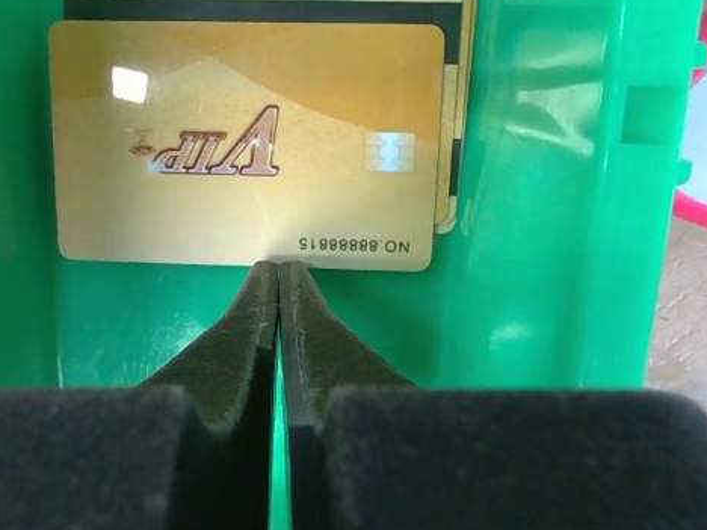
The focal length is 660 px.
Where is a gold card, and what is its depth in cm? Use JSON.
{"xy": [248, 132], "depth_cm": 14.3}
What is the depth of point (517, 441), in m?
0.032
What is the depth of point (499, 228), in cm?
12.1
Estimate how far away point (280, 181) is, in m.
0.145
